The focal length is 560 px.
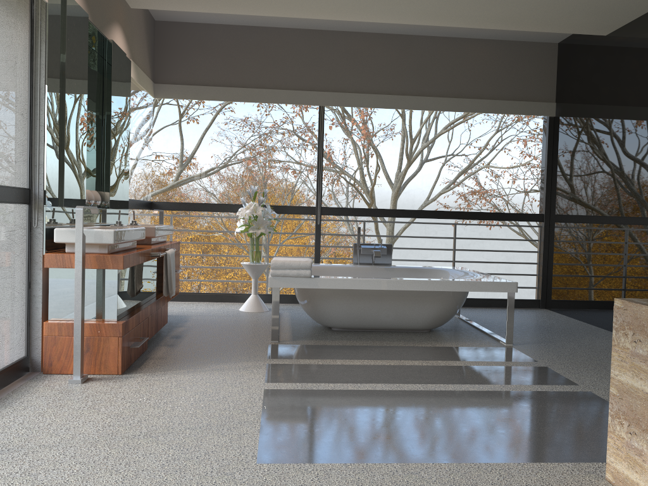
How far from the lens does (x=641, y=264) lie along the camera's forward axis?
4727mm

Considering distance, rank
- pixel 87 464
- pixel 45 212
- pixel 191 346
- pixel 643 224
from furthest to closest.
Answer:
pixel 643 224 > pixel 191 346 > pixel 45 212 > pixel 87 464

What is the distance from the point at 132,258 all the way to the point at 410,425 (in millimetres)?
1958

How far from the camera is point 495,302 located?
6381 millimetres

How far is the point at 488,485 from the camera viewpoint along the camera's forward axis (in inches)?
81.4

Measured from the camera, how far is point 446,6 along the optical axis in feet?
15.6

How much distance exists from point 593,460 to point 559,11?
3868 mm

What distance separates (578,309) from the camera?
18.7ft

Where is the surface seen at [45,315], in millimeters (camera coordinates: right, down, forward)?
(-1669, 468, 3367)

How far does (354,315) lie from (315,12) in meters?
2.69

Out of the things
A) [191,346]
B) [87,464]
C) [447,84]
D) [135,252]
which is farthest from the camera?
[447,84]

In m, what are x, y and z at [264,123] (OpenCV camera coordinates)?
(-0.87, -1.65, 8.13)

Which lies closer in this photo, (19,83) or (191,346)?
(191,346)

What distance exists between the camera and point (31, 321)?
3306mm

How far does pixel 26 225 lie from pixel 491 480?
461 cm

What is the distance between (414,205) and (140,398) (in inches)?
222

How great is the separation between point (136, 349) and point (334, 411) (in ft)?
5.03

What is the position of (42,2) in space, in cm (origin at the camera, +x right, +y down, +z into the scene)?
(-163, -136, 324)

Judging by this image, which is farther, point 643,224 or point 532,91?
point 532,91

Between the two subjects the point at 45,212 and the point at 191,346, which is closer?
the point at 45,212

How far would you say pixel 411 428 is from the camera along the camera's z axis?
260cm

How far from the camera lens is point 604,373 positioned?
12.1 ft

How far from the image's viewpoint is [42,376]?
324cm
